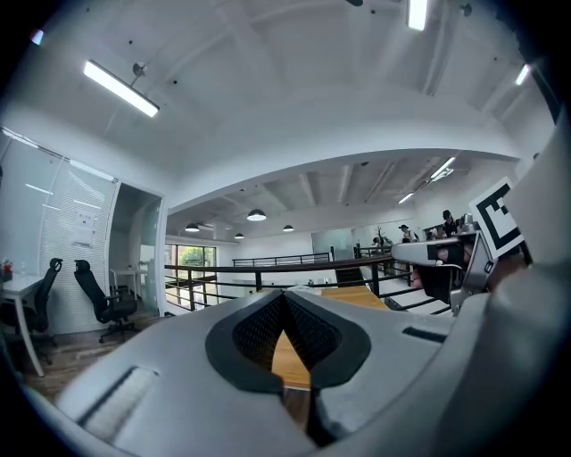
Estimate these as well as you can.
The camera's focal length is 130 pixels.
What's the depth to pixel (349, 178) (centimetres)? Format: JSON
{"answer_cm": 457.1}
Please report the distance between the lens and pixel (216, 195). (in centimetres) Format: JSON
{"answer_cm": 208.2}
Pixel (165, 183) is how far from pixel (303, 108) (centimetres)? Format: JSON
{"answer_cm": 296.0}
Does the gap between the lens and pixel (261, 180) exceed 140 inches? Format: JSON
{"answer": false}
